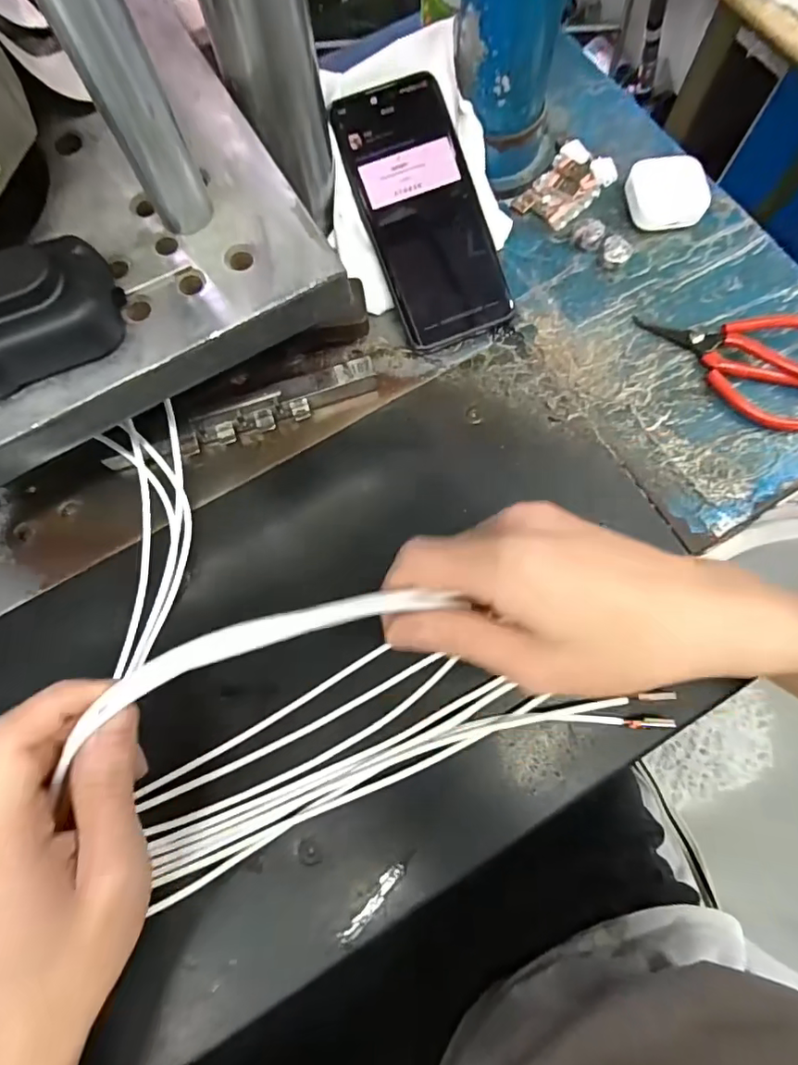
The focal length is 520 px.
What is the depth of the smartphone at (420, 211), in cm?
33.9
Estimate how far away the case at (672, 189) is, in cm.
36.2
